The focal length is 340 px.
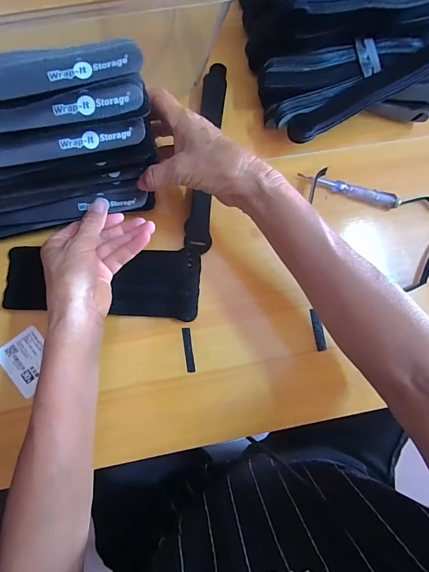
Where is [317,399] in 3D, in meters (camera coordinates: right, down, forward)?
(0.110, 0.124, 0.381)

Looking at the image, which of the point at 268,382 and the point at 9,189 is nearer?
the point at 9,189

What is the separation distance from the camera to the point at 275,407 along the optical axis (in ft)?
1.224

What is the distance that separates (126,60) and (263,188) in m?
0.136

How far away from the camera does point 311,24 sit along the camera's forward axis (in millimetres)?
330

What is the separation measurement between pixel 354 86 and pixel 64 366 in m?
0.398

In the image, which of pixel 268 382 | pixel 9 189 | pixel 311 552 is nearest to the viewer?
pixel 311 552

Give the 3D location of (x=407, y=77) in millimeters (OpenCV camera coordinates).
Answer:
(195, -213, 367)

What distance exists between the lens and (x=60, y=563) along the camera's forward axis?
0.813 feet

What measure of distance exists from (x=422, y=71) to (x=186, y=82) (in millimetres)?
246

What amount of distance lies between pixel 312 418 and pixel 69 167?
350 millimetres

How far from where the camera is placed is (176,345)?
361mm

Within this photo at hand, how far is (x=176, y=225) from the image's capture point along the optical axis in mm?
364

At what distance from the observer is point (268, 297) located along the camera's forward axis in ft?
1.273

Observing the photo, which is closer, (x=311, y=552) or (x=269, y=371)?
(x=311, y=552)

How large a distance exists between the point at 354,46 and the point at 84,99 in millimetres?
303

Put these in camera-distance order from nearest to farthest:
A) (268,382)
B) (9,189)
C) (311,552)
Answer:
(311,552)
(9,189)
(268,382)

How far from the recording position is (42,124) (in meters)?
0.245

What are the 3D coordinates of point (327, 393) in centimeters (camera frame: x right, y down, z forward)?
(12.2, 11.8, 38.3)

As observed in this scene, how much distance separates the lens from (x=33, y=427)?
9.96 inches

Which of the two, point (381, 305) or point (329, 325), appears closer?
point (381, 305)

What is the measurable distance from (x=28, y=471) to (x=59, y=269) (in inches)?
6.31

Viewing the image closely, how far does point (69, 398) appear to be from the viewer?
0.866ft
